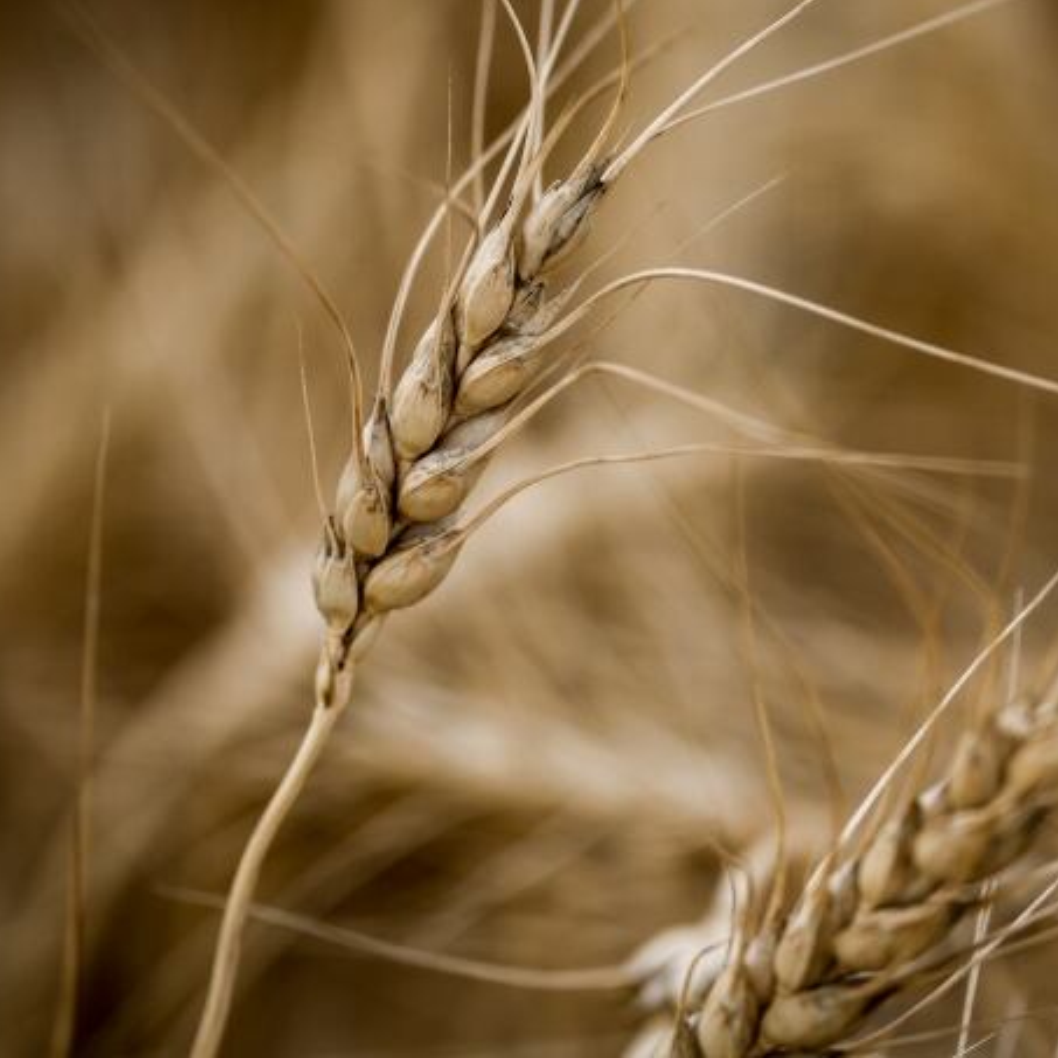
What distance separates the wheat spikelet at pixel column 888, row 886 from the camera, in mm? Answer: 147
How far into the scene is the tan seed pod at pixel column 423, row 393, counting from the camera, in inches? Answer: 5.3
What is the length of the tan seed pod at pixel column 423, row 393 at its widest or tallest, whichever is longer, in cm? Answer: 1.1
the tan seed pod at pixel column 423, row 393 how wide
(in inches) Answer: 0.2
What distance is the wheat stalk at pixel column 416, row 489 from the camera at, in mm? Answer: 136
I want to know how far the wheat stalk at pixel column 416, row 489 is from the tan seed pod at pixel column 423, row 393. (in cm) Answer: 0.7
